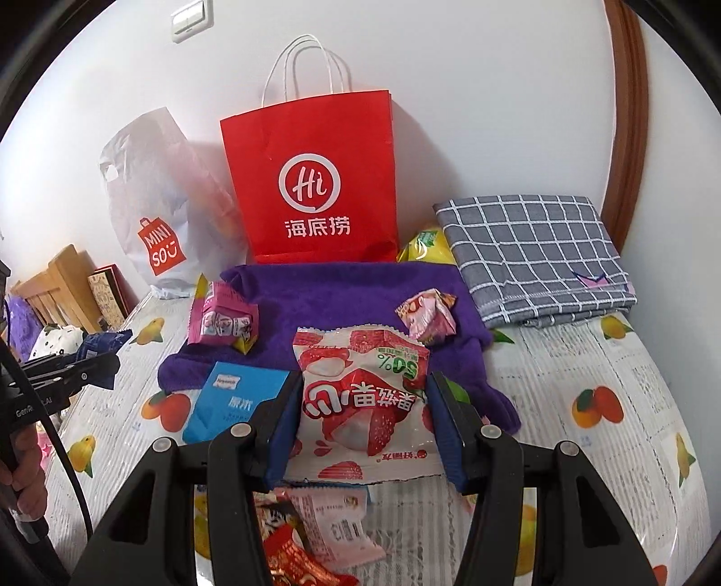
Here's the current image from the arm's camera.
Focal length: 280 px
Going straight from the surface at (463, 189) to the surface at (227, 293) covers 40.4 cm.
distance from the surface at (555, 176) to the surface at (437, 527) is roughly 55.8 cm
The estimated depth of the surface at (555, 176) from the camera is 38.7 cm.
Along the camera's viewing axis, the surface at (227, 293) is 30.2 cm out.
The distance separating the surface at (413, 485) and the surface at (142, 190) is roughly 49.0 cm.
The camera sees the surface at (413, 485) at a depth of 18.9 cm.
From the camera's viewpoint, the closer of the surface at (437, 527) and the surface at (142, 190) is the surface at (437, 527).
